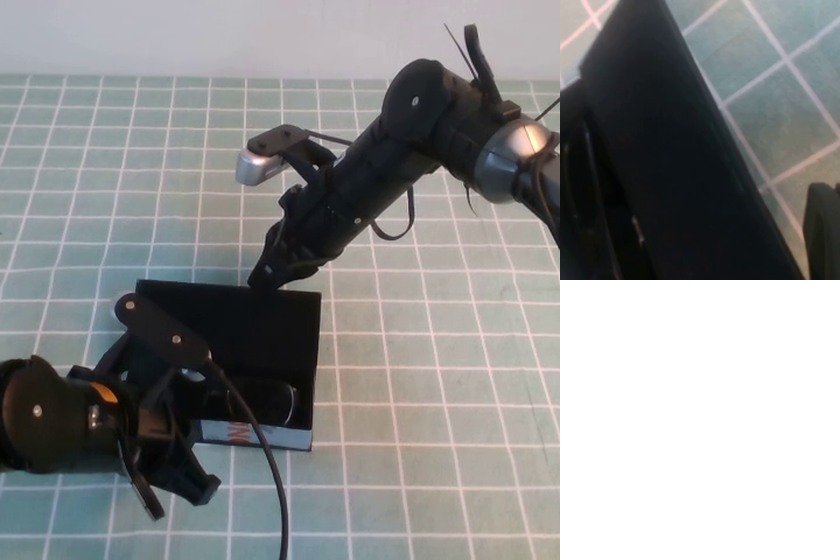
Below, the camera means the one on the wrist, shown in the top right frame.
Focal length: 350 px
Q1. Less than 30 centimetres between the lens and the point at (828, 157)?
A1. yes

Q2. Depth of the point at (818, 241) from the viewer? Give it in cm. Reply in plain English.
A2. The estimated depth of the point at (818, 241) from the camera is 10.5 centimetres.

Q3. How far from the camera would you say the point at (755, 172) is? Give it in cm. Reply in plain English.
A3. Seen from the camera, the point at (755, 172) lies at a depth of 20.4 centimetres.

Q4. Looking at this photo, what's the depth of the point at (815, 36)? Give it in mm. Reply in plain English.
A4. The point at (815, 36) appears at a camera distance of 202 millimetres.

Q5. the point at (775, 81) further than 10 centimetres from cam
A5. yes

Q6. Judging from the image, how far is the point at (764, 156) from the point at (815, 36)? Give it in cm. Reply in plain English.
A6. The distance separating the point at (764, 156) and the point at (815, 36) is roughly 7.3 centimetres.

